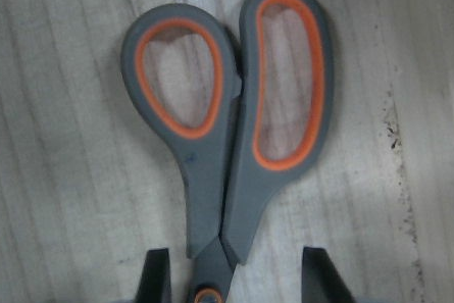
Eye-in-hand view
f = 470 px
In the tool frame, the up-or-down offset from the tool line to the scissors is 2.9 centimetres up.
The fingertips would draw even with the scissors after a forward move of 1.8 centimetres.
